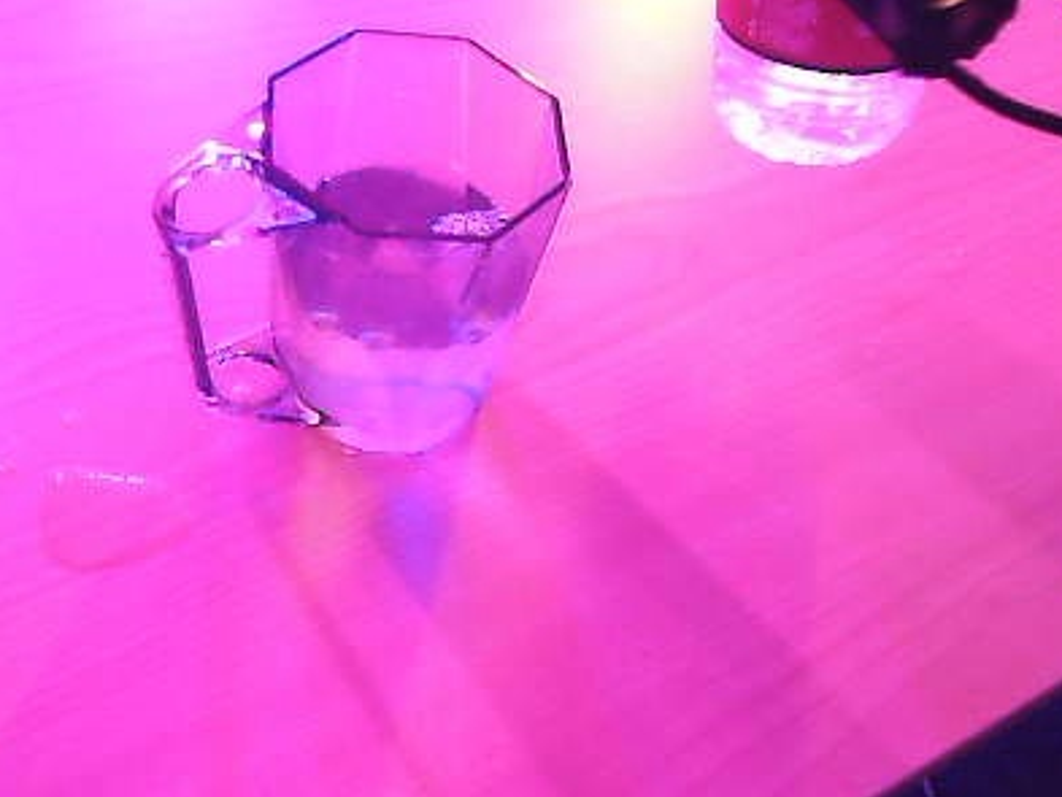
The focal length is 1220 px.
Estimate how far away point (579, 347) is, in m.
0.418
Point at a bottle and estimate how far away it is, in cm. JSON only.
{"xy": [812, 93], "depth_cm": 36.5}
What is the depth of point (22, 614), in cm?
33.4
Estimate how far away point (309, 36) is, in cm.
48.9
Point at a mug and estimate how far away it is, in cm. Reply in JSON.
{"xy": [355, 236], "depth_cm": 29.2}
